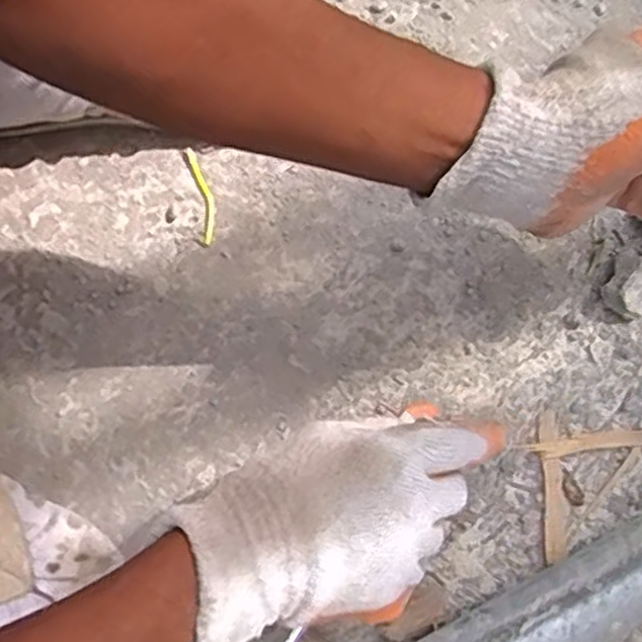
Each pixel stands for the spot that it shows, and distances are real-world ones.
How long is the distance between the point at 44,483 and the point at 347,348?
0.671 ft

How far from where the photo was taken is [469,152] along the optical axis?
288 mm

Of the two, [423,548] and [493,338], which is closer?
[423,548]

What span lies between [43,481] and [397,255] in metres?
0.262

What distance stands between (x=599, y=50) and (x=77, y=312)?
0.363m

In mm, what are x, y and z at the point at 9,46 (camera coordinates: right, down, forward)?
(-107, -97, 281)

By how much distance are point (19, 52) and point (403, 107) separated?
13.8cm

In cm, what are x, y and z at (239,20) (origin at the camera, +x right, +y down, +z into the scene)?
(-2.8, -10.8, 27.0)

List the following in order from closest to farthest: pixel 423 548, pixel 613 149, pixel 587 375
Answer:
1. pixel 613 149
2. pixel 423 548
3. pixel 587 375

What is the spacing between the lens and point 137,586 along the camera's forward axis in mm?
308

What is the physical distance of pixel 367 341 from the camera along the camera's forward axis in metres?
0.468

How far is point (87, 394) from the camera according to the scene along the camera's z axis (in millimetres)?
497

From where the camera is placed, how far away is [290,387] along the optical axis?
1.541 feet

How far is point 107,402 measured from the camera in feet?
1.617

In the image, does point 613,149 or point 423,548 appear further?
point 423,548

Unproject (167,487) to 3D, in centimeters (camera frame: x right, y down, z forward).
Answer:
(-9.2, 10.4, 47.6)

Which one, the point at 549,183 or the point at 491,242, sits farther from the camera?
the point at 491,242

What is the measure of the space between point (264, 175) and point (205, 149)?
46mm

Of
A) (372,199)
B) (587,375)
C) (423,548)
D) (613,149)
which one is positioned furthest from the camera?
(372,199)

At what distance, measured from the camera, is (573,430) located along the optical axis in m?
0.430

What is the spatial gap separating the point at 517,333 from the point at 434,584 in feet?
0.534

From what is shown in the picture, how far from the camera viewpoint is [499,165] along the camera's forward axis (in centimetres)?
29.4

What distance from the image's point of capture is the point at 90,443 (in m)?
0.490
